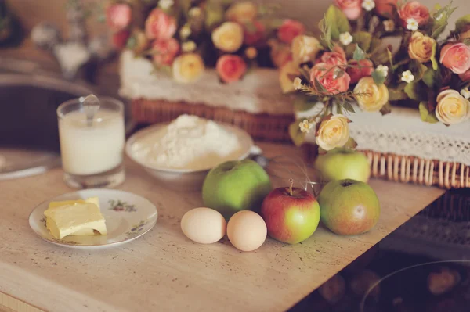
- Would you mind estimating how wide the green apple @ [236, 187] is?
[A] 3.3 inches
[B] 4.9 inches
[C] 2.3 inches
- [A] 3.3 inches
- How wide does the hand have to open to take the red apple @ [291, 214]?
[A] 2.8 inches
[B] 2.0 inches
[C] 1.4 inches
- [A] 2.8 inches
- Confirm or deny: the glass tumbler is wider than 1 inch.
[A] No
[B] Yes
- [B] Yes
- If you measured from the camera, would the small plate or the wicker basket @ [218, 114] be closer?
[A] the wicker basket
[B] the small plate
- [B] the small plate
